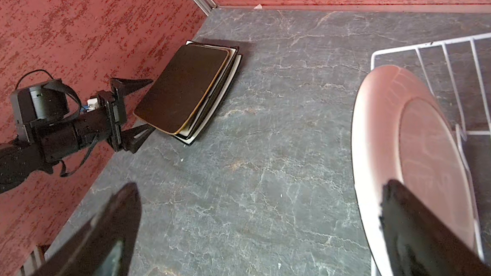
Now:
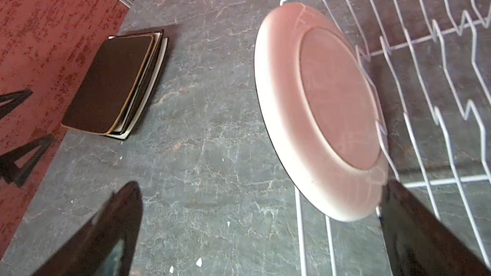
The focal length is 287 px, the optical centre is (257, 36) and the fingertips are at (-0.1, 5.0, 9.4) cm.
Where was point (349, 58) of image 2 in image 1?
[446, 136]
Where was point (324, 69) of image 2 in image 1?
[420, 144]
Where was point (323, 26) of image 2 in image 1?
[424, 97]
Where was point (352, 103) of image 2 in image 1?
[445, 185]
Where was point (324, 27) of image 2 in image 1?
[424, 98]
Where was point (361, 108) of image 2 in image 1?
[454, 192]
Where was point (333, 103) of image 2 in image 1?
[427, 181]
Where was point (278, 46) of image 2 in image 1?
[377, 111]
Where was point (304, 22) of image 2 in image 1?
[406, 90]
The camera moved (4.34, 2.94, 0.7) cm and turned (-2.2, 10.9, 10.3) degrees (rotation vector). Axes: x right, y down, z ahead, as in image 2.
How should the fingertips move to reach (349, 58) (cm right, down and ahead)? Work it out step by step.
Same point in image 1: (446, 136)
Lens distortion: small
Without the rotation = (446, 136) rotated by (2.2, -10.9, -10.3) degrees = (386, 88)
Shift in x = 386 - 349 = 37 px
Pixels from centre = 386 - 257 = 129 px
Depth = (focal length * move right - pixels from centre * move ahead) / shift = (287 * 4.34 - 129 * 0.7) / 37 = (1245.58 - 90.3) / 37 = 1155.28 / 37 = 31.2 cm
Right of the camera ~ 10.0 cm
Down from the camera ~ 2.2 cm
From the fingertips = (right, down, depth) - fingertips = (10.0, 2.2, 31.2) - (-0.1, 5.0, 9.4) = (10.1, -2.8, 21.8) cm
Between the fingers? no
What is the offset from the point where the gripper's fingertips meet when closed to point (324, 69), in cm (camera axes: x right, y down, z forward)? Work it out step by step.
Same point in image 1: (420, 144)
Lens distortion: small
Without the rotation = (420, 144) rotated by (2.2, -10.9, -10.3) degrees = (367, 100)
Shift in x = 367 - 324 = 43 px
Pixels from centre = 367 - 257 = 110 px
Depth = (focal length * move right - pixels from centre * move ahead) / shift = (287 * 4.34 - 110 * 0.7) / 43 = (1245.58 - 77) / 43 = 1168.58 / 43 = 27.2 cm
Right of the camera ~ 6.4 cm
Down from the camera ~ 2.9 cm
From the fingertips = (right, down, depth) - fingertips = (6.4, 2.9, 27.2) - (-0.1, 5.0, 9.4) = (6.5, -2.1, 17.8) cm
Between the fingers? no
